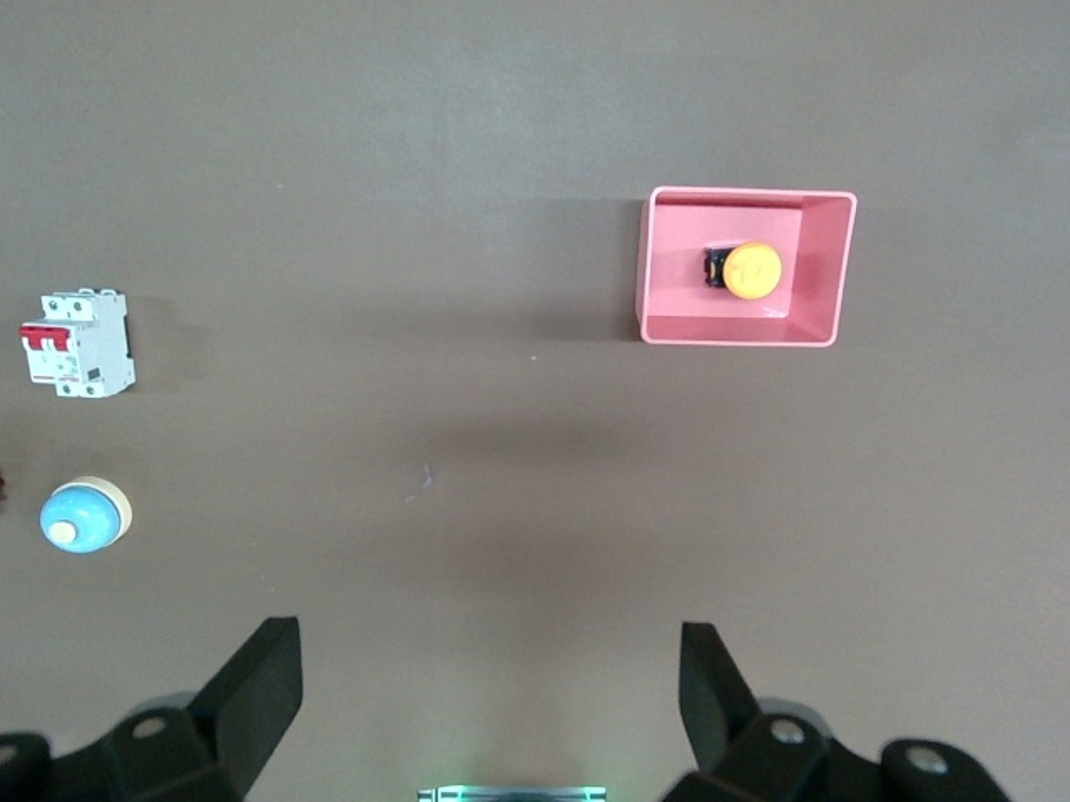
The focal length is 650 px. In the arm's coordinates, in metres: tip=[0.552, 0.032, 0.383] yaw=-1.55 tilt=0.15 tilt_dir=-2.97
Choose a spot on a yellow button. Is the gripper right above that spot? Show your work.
Yellow button: pixel (753, 266)
Going straight down, the gripper lands at: (510, 354)
Gap right in the image ~ 0.170 m
Gap up in the image ~ 0.074 m
Image right, in the arm's axes = (cos(yaw), sin(yaw)) = (cos(-1.55), sin(-1.55)) = (0.021, -1.000)
Image up, in the arm's axes = (-sin(yaw), cos(yaw)) = (1.000, 0.021)
Move = gap right * image right + gap up * image up = 0.170 * (0.021, -1.000) + 0.074 * (1.000, 0.021) = (0.078, -0.168) m
Target = tip + move = (0.552, 0.032) + (0.078, -0.168) = (0.630, -0.136) m
Distance to move = sqrt(0.078**2 + (-0.168)**2) = 0.185 m
Lined up (within 0.02 m)? 0.185 >= 0.02, so no
